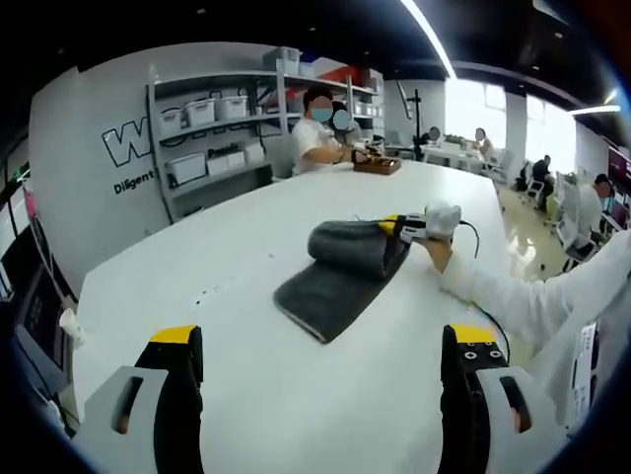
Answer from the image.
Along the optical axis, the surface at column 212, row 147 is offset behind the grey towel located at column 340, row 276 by 1819 mm.
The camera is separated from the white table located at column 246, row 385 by 245 mm.
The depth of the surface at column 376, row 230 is 484 mm.
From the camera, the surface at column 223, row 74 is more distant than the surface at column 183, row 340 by 1401 mm.
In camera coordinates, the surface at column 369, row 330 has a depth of 330 mm.
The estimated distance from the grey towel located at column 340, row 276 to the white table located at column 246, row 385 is 291 mm.
